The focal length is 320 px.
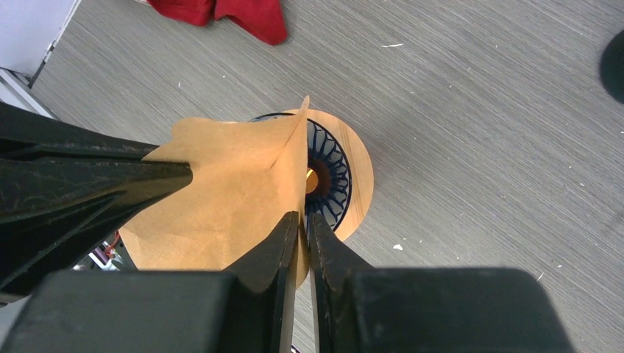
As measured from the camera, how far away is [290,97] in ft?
1.339

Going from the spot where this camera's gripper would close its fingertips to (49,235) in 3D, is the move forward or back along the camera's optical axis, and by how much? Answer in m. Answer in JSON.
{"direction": "back", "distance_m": 0.038}

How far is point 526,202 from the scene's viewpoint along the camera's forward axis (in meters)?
0.350

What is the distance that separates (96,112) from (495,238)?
0.574 m

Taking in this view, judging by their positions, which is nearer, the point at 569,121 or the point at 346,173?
the point at 346,173

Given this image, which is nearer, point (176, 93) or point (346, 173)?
point (346, 173)

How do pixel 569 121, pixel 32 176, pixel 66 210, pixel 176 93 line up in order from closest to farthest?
pixel 32 176 → pixel 66 210 → pixel 569 121 → pixel 176 93

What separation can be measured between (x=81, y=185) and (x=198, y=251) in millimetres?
84

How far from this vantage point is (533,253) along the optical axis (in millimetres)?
350

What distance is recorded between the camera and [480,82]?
14.03 inches

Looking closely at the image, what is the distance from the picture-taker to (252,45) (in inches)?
16.46

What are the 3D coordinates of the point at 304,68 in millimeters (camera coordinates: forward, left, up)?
(403, 5, 142)

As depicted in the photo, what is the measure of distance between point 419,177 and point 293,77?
20.0cm

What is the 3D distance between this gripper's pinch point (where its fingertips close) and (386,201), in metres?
0.255

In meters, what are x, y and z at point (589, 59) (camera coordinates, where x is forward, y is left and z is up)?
(0.332, -0.296, 0.127)

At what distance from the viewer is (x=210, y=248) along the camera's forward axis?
0.580ft

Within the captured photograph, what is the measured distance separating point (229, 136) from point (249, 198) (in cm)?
4.3

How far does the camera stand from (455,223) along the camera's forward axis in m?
0.368

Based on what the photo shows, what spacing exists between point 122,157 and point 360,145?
0.175 m

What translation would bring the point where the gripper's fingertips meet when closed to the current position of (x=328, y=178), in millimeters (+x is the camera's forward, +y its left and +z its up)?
(67, -17, 19)

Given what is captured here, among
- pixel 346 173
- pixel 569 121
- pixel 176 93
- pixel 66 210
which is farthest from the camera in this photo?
pixel 176 93

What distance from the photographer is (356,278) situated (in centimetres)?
3.5

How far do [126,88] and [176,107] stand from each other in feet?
0.292

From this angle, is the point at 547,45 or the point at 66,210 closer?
the point at 66,210

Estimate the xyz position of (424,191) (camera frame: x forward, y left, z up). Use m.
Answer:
(0.374, -0.137, -0.013)

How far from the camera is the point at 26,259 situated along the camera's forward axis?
106 millimetres

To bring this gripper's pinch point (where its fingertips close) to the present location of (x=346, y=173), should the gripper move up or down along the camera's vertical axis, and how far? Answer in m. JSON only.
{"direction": "up", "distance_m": 0.023}
